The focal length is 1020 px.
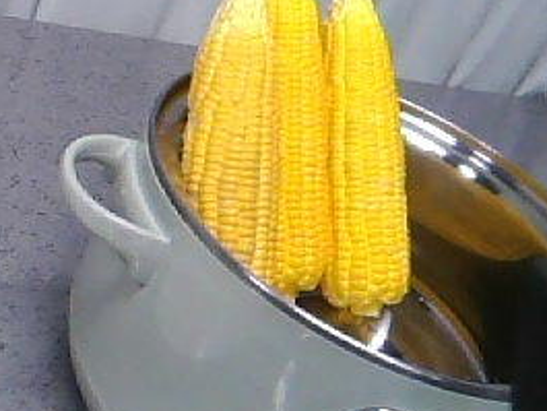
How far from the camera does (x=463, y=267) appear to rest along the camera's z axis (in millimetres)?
561

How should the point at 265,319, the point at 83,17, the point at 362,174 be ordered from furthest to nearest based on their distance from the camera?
the point at 83,17 → the point at 362,174 → the point at 265,319

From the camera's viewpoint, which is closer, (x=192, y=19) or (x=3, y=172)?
(x=3, y=172)

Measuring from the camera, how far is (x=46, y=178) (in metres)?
0.624

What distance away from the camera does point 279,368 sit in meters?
0.388

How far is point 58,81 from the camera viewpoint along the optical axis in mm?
728

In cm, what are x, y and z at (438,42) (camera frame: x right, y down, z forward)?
(16.3, -16.1, 100.2)

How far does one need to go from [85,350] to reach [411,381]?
5.92 inches

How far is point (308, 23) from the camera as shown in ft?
1.645

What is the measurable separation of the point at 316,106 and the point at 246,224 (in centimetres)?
8.5

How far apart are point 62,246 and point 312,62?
7.22 inches

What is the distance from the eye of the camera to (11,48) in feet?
2.435

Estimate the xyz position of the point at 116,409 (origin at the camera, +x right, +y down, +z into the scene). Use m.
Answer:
(-0.065, 0.084, 0.435)

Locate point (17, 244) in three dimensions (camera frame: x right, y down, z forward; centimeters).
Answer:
(-14.1, 2.2, 56.2)

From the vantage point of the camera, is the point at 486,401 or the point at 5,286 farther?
the point at 5,286

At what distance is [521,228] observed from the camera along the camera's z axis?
0.537 m

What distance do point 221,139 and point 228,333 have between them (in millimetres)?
95

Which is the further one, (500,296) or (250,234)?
(500,296)

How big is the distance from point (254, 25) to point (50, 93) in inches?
11.29

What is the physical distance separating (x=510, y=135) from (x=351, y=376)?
0.649 metres

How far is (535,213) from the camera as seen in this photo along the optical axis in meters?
0.535

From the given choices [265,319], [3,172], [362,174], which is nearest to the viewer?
[265,319]

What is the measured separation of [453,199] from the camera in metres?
0.561
